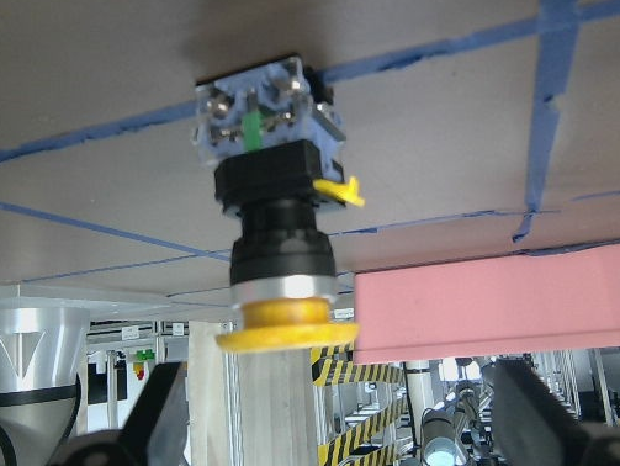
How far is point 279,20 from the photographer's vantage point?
13.4 cm

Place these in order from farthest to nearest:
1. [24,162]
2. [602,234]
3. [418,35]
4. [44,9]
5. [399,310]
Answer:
[399,310]
[602,234]
[24,162]
[418,35]
[44,9]

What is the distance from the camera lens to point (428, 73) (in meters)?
0.170

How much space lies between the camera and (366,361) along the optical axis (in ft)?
2.073

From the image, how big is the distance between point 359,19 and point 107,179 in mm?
146

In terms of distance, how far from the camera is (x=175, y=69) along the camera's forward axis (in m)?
0.153

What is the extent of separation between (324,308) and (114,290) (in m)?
0.516

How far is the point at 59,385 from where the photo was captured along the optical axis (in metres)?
0.625

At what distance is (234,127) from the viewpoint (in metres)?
0.155

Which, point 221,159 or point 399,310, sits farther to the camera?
point 399,310

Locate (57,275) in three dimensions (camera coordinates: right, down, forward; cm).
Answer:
(-21.3, 3.6, 48.0)

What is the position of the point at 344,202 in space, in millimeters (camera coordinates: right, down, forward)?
(10, -9, 163)

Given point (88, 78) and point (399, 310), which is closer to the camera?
point (88, 78)

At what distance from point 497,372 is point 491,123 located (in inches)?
4.34

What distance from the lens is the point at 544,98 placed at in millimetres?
197

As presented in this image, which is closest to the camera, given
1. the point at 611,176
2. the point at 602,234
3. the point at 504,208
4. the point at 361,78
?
the point at 361,78

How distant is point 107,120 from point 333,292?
0.304 feet

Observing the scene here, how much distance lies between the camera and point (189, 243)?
400 millimetres

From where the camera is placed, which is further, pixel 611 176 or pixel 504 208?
pixel 504 208

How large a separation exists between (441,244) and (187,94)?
37.3cm

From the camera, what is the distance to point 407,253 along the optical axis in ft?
1.778

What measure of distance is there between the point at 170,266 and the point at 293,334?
1.216 feet

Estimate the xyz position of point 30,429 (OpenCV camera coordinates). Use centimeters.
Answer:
(-29.1, 20.4, 59.3)
